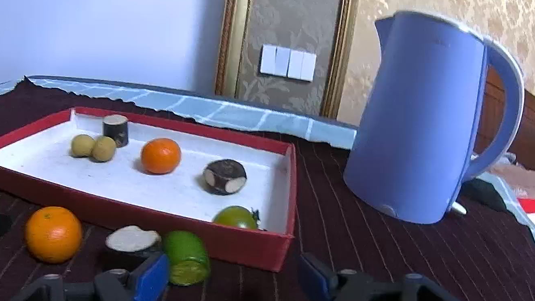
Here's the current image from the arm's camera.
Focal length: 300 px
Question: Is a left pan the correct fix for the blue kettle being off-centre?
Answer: no

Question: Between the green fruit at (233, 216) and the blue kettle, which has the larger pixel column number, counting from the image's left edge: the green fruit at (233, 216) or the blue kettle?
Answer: the blue kettle

